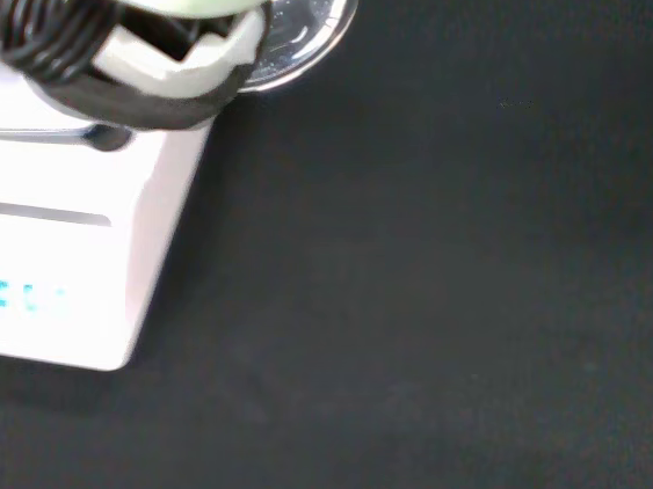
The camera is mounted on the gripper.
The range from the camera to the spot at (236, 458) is 13 in.
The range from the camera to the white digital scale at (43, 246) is 13 in.
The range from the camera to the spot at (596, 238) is 15 in.
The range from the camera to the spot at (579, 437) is 13 in.
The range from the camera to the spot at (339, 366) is 14 in.
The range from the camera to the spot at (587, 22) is 18 in.
